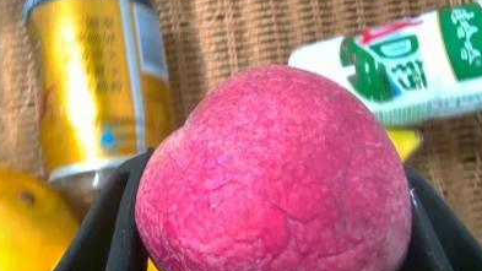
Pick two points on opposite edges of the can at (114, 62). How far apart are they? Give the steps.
Real size ≈ 5.6 cm
Edges: (38, 73), (164, 56)
Apparent size = √((164 − 38)² + (73 − 56)²) = 127 px
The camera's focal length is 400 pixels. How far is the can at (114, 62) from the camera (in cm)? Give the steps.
Distance = focal length × real size / apparent size = 400 × 5.6 / 127 = 17.6 cm
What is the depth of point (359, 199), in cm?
8.4
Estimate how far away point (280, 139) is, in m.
0.084
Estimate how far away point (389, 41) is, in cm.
18.3
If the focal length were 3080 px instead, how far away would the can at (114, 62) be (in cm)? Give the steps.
Distance = focal length × real size / apparent size = 3080 × 5.6 / 127 = 135.8 cm
